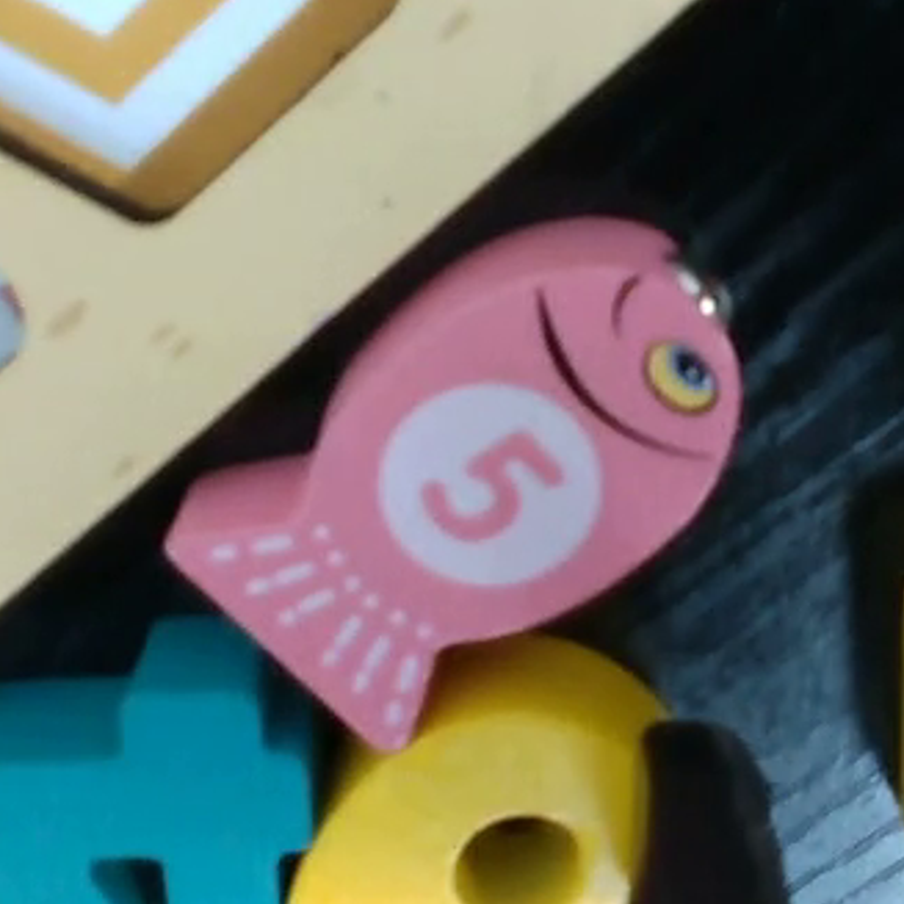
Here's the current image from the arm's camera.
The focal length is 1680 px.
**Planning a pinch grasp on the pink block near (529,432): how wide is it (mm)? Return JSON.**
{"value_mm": 23}

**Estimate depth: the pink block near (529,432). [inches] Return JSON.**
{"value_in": 4.4}

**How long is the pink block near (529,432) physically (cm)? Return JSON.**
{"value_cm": 4.0}

